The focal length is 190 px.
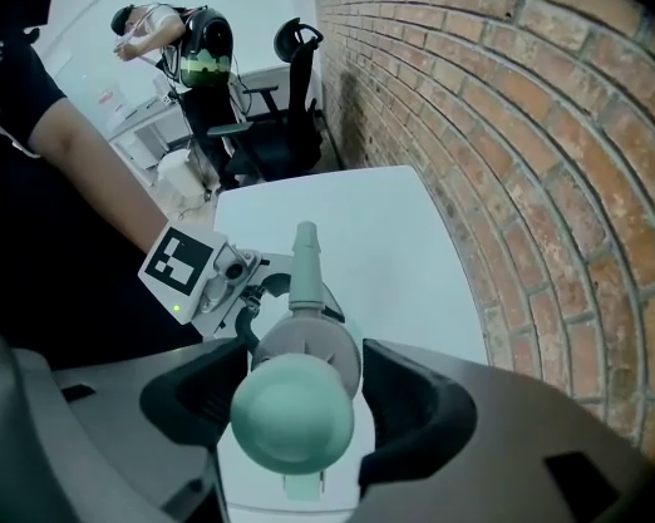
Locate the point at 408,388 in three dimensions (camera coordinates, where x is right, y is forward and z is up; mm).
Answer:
(29, 59, -44)

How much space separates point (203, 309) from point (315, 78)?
2361 mm

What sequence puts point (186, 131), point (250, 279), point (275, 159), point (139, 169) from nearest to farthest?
point (250, 279)
point (275, 159)
point (139, 169)
point (186, 131)

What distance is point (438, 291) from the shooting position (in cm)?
38.4

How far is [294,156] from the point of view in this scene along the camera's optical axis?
0.92 metres

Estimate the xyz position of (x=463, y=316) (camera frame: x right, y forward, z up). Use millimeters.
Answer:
(291, 363, -119)

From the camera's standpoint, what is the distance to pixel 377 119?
0.67 meters

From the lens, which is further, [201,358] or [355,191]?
[355,191]

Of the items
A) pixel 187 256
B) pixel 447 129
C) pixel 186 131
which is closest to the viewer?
pixel 187 256

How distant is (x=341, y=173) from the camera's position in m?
0.51

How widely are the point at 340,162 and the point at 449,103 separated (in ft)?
4.05

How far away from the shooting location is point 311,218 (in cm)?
45.2

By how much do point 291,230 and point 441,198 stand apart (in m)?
0.39

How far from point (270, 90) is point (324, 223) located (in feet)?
3.75

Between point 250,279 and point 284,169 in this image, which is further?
point 284,169

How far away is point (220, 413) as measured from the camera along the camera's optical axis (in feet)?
0.20

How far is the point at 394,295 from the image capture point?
0.38 m

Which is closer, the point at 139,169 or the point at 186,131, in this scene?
the point at 139,169

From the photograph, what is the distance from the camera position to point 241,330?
0.19 metres

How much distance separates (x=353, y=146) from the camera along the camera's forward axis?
1056 millimetres

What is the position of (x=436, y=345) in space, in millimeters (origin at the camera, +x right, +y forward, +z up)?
(217, 344, -167)

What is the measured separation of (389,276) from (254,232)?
33.0cm

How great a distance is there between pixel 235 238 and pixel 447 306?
0.51 metres
